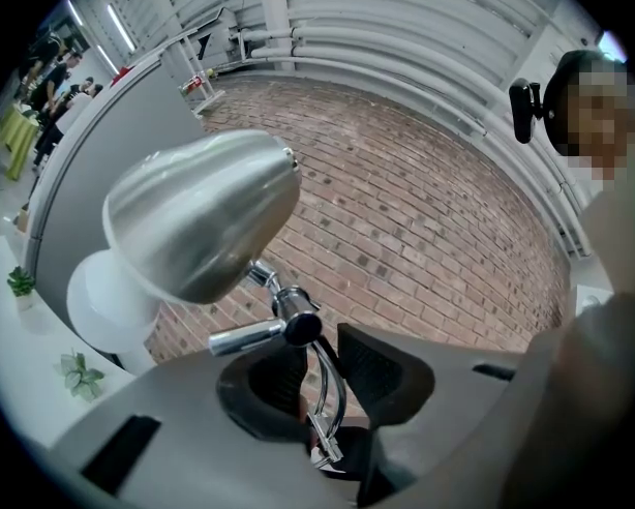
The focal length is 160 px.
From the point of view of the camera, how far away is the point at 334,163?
2.174 feet

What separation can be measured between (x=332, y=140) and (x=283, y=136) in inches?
10.57

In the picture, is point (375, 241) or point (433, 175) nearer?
point (375, 241)

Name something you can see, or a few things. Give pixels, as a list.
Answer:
- thin chrome arm rods [335,397]
- shade [194,229]

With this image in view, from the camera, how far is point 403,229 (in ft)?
1.925

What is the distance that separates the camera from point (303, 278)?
1.839 ft

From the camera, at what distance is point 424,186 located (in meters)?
0.629

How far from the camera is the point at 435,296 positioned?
527 millimetres

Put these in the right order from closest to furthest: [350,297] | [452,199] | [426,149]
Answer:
[350,297]
[452,199]
[426,149]

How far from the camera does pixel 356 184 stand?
635mm

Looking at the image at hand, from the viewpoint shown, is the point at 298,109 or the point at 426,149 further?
the point at 298,109

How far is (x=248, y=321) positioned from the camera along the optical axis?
0.534m

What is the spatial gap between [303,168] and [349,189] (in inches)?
9.33

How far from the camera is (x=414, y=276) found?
547mm

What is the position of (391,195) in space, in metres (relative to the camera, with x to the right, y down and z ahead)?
(0.325, -0.261, 0.621)

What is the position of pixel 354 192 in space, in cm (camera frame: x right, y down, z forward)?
(15.6, -26.2, 62.6)

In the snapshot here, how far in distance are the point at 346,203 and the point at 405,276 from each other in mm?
375

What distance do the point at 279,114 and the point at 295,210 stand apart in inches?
29.20
